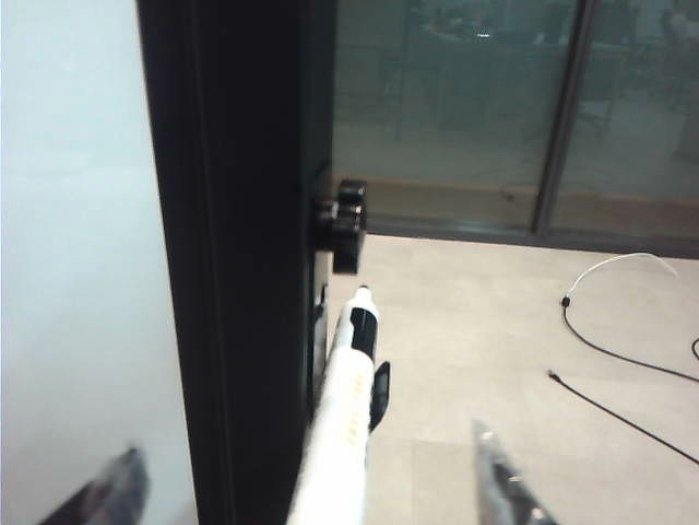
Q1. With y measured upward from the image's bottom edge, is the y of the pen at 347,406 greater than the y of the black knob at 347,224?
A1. no

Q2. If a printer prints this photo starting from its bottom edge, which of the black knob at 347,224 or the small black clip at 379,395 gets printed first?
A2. the small black clip

